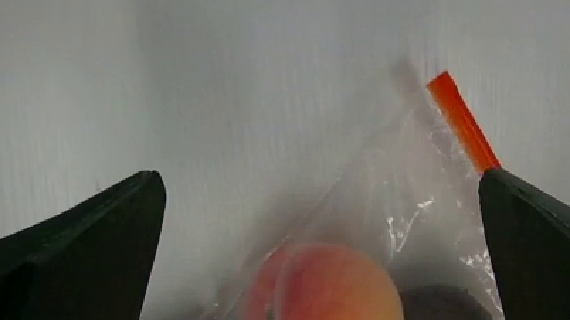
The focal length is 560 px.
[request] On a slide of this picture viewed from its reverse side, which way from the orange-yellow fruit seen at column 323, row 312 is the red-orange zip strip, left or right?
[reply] left
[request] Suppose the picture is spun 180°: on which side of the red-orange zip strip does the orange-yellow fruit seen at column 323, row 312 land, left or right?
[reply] right
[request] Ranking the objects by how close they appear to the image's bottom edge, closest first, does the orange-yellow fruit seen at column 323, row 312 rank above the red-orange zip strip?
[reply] yes
